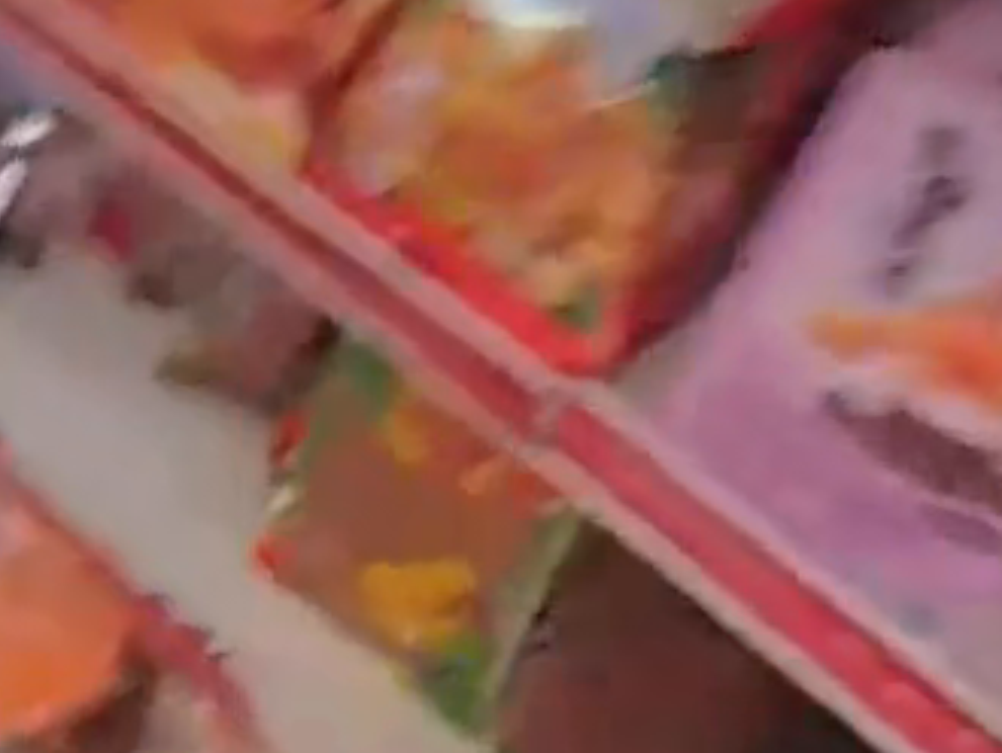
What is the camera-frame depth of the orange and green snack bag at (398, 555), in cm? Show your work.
Opposite edges: (281, 425), (531, 619)
Real size parallel to the image plane ~ 17.6 cm
Size in the image = sqrt((531 - 281)**2 + (619 - 425)**2) = 316 px
Focal length ~ 1750 px
Distance from the camera = focal length * real size / size in the image = 1750 * 17.6 / 316 = 97.5 cm
